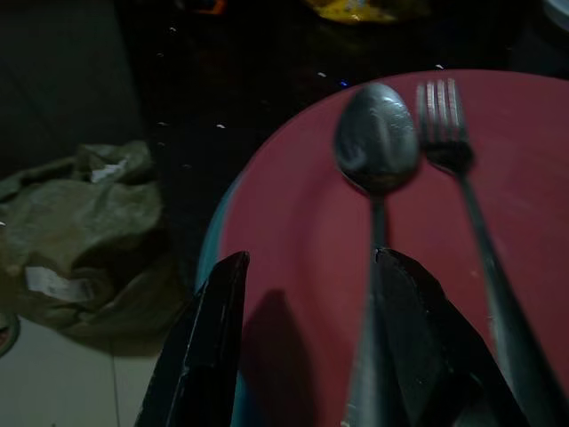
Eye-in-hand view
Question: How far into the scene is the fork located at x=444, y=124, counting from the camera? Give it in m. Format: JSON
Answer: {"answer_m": 0.174}

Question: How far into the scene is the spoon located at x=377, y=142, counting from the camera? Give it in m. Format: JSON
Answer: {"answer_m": 0.162}

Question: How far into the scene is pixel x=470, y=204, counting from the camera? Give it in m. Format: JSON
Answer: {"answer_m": 0.151}

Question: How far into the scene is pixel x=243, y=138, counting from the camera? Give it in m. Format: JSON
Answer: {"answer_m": 0.232}

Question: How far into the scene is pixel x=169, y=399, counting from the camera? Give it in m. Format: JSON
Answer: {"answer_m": 0.061}

